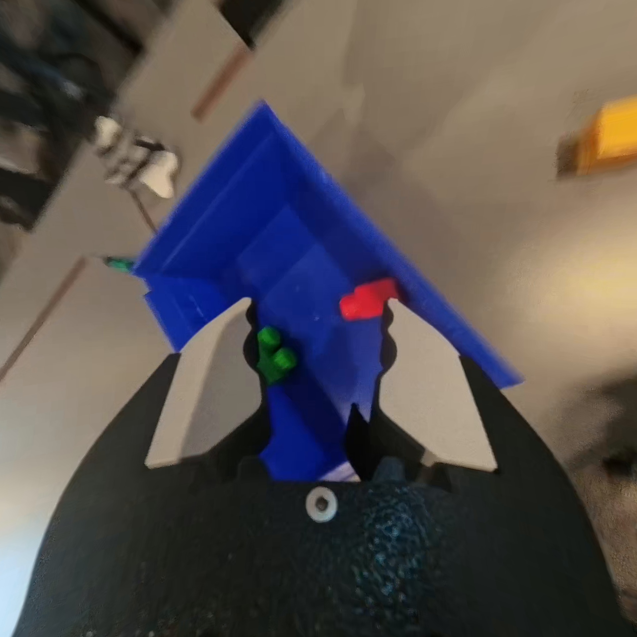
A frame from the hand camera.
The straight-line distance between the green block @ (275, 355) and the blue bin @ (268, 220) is 17 cm.
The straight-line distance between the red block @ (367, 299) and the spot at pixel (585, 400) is 20 cm.
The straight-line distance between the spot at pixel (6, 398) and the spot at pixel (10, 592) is 42 cm.
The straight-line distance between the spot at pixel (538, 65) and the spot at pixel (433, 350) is 31 cm.
